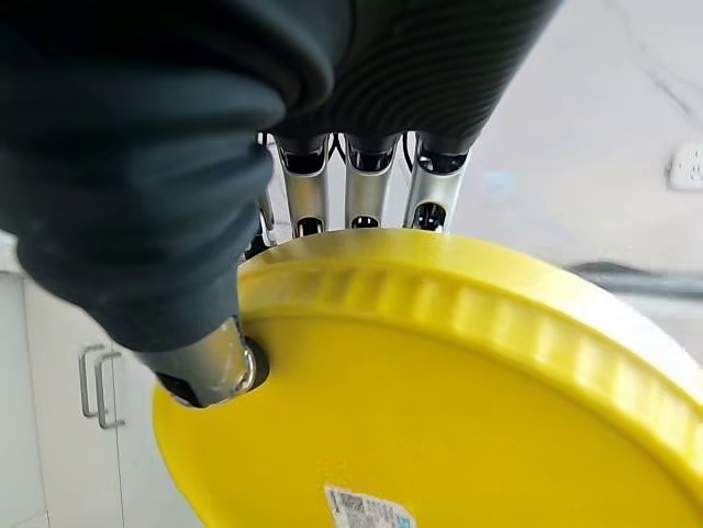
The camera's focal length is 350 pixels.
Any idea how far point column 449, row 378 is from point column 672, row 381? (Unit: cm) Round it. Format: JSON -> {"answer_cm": 5}
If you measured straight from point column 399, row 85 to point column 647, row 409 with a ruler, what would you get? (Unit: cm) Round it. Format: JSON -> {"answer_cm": 9}
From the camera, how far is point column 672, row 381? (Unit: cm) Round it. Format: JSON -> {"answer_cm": 8}
